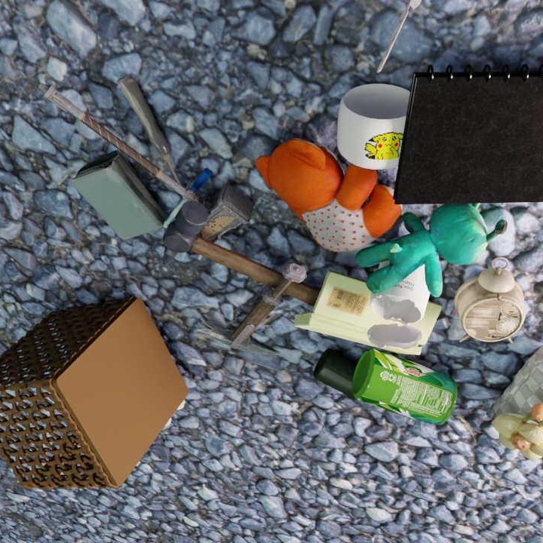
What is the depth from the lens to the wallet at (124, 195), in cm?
103.8
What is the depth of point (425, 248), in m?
0.835
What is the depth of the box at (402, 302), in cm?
92.7
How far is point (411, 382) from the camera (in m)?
1.029
